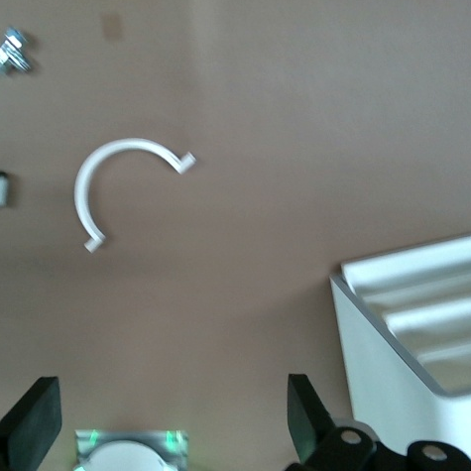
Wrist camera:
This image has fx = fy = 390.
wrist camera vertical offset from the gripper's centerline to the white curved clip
14.7 cm up

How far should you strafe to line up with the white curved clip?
11.9 cm to the left

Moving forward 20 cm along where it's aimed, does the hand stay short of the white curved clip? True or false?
true

